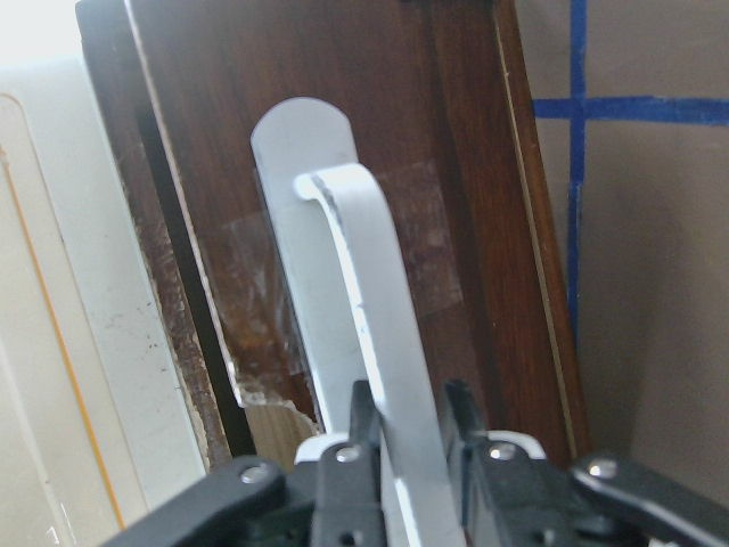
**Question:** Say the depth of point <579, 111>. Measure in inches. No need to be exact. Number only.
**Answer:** 10

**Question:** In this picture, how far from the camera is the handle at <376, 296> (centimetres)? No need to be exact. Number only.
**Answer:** 12

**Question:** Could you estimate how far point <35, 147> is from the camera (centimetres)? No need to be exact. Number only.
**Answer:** 21

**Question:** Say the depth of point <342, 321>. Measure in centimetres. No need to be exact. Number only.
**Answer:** 15

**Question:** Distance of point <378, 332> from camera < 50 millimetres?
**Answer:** no

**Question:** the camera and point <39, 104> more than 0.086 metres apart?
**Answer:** yes

